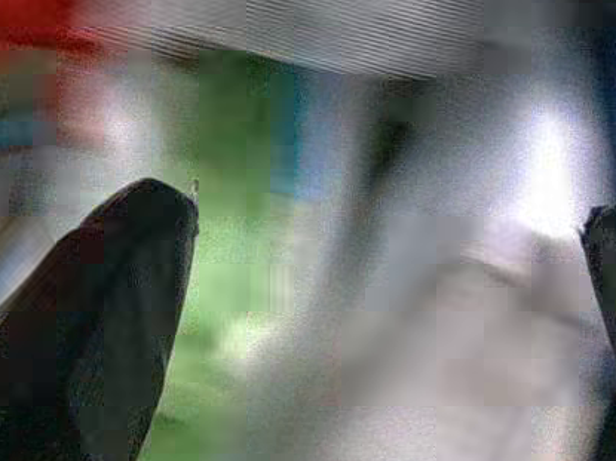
Check if the surface at (88, 460) is closer to camera than the surface at (609, 258). Return a boolean.
true
Distance from camera to the surface at (80, 231): does it exceed 100 mm? Return a boolean.
false
Give me the range from the camera to the surface at (66, 446). Give it in mm. No need to be exact.
64 mm
what depth is the surface at (169, 261) at
Give it in mm. No need to be exact.
88 mm
How far do you reckon the surface at (88, 460) is from the surface at (609, 258), in mm? No need to be exact.
76 mm
How far away does the surface at (140, 300) sit from the point where this was shot, in mm? No need to be exact.
78 mm
